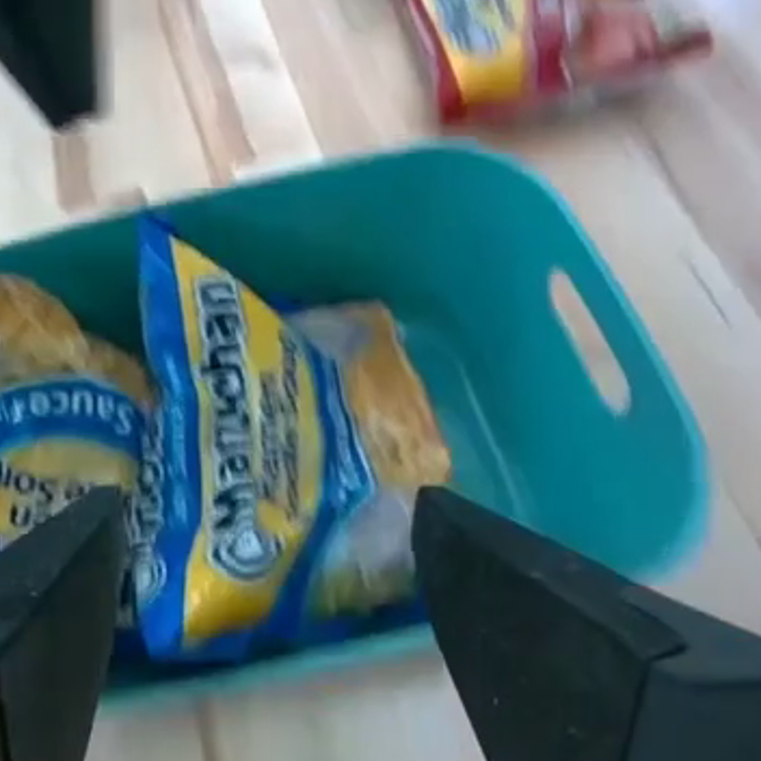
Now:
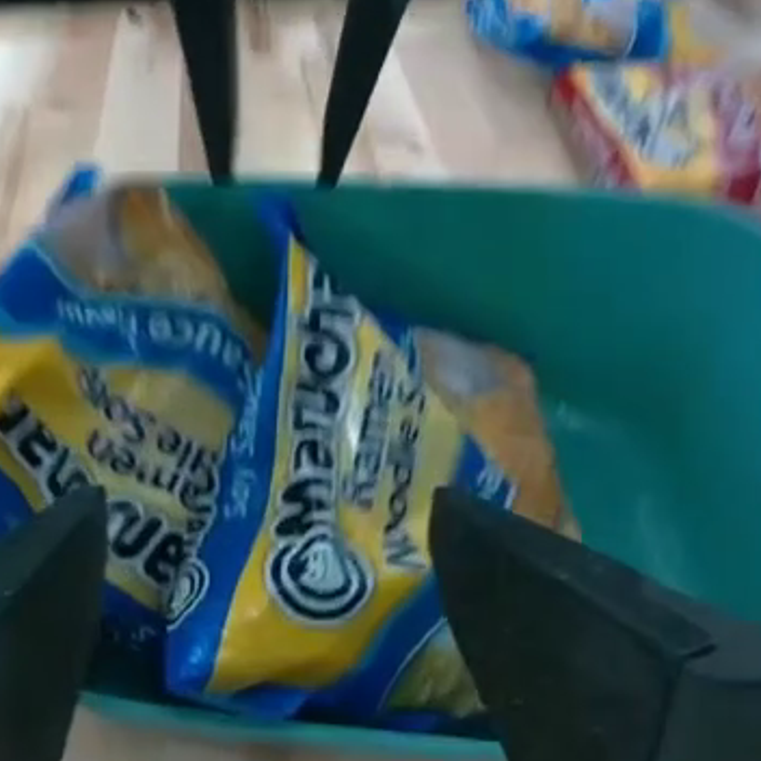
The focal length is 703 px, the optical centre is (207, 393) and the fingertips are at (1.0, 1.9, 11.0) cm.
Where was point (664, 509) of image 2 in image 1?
[493, 395]
